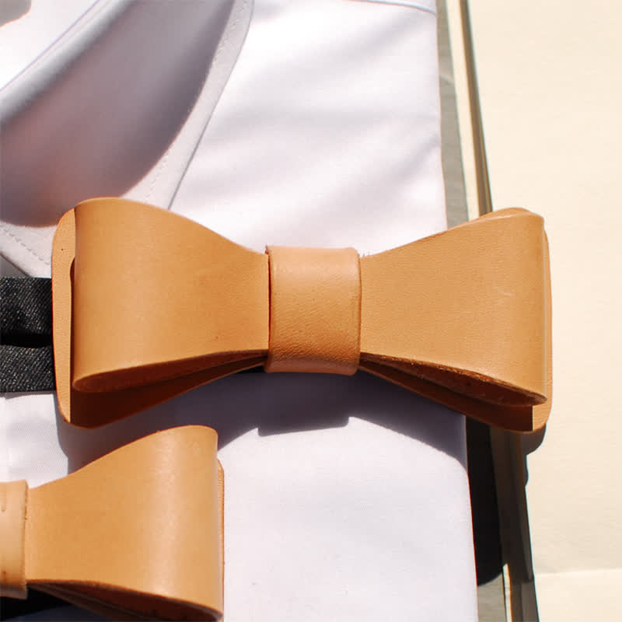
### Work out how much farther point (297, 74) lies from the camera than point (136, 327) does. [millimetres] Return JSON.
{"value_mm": 51}

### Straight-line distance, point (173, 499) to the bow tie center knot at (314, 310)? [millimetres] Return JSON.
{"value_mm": 53}

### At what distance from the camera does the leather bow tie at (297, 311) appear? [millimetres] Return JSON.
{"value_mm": 239}

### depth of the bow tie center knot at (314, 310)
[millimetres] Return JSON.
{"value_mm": 239}

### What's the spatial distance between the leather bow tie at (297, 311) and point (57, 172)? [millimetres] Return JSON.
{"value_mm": 70}

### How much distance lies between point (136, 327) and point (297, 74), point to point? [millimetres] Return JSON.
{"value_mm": 91}

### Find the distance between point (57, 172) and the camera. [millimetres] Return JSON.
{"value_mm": 255}

